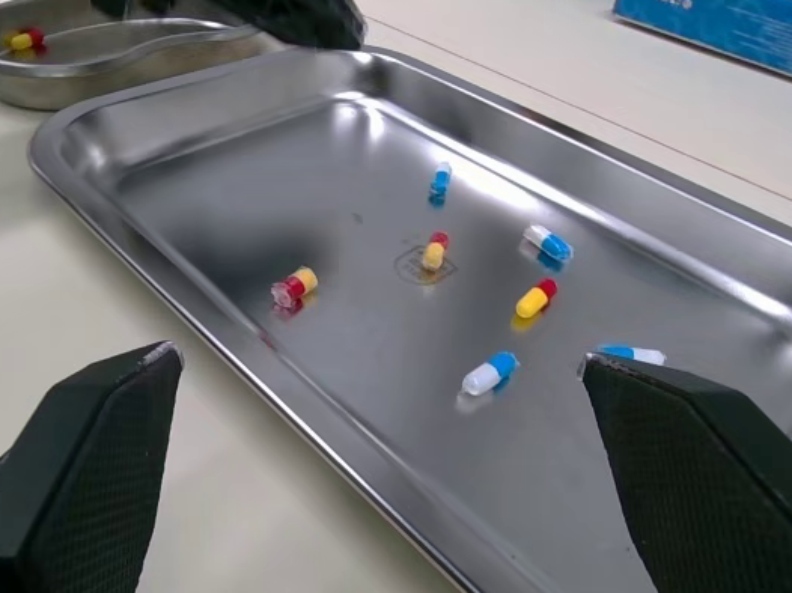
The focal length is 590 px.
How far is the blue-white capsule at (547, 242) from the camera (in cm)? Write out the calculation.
Physical size: about 2.1 cm
Edge pixels: (527, 229), (570, 257)
Apparent size = sqrt((570 - 527)^2 + (257 - 229)^2) = 51 px
Depth = focal length * physical size / apparent size = 590 * 2.1 / 51 = 24.3 cm
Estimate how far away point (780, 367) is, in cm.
20.8
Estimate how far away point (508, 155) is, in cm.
29.1
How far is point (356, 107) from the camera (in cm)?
32.2
